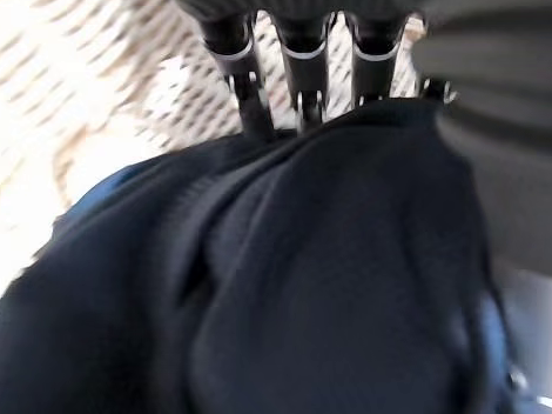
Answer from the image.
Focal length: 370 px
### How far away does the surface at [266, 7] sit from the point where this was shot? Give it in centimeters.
8.3 centimeters

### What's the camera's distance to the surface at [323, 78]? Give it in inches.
5.6 inches

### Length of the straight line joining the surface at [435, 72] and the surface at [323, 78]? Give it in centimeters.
8.6 centimeters

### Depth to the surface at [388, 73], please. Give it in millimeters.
133 millimeters

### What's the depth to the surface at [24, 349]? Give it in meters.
0.092 meters

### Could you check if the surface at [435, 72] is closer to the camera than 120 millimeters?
yes

